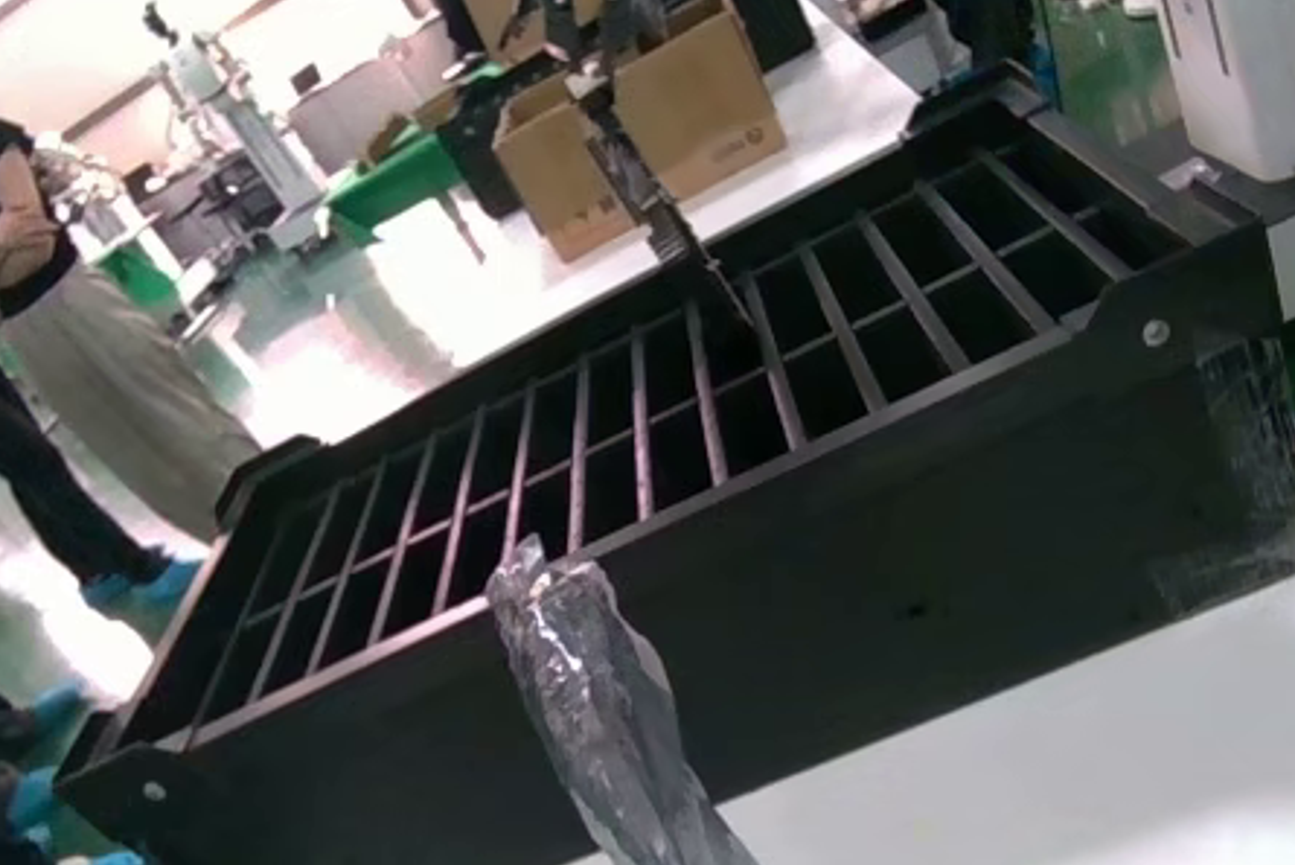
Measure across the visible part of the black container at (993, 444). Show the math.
Physical size ≈ 55.9 cm
Edge pixels: (76, 751), (1271, 273)
Size in the image = √((1271 - 76)² + (751 - 273)²) = 1287 px
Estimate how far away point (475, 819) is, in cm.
55.5
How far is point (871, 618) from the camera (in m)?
0.494
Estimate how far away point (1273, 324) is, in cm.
42.4
